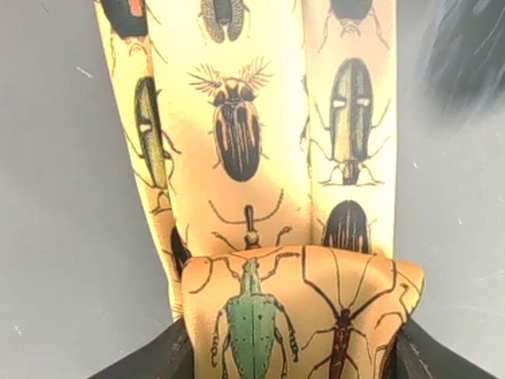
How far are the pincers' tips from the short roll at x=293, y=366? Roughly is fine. About 31 mm.
